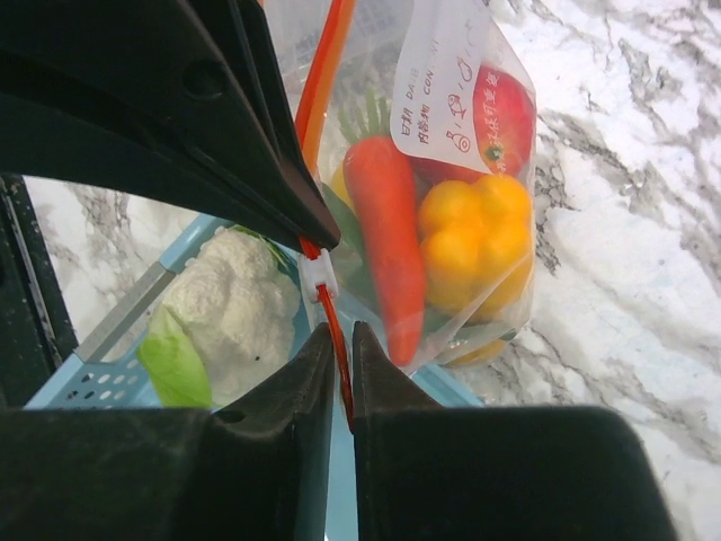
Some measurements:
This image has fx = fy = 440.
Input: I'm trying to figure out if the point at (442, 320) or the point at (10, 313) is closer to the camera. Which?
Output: the point at (442, 320)
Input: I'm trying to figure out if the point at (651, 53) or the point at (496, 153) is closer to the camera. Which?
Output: the point at (496, 153)
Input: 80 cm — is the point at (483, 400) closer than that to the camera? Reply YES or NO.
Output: YES
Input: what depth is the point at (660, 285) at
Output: 33.4 cm
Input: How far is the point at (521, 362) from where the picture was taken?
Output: 33.3 cm
